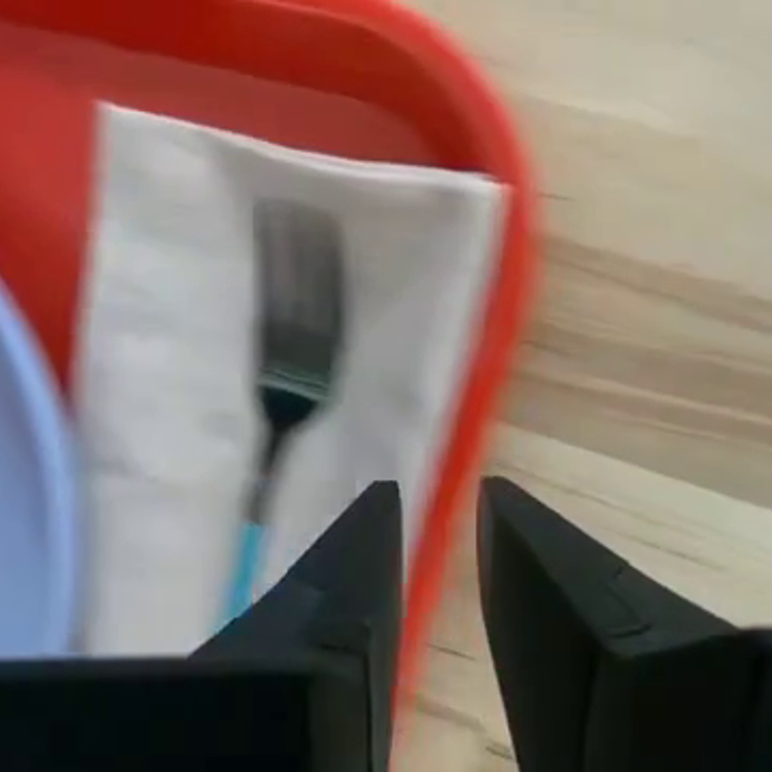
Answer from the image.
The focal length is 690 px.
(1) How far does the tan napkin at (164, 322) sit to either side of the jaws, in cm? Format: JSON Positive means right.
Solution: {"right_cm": -7.4}
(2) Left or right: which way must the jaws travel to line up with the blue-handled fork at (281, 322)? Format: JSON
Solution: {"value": "left"}
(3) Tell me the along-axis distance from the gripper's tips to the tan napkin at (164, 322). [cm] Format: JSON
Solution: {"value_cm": 11.2}
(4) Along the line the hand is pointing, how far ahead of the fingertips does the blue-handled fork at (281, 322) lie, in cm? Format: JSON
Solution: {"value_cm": 10.0}
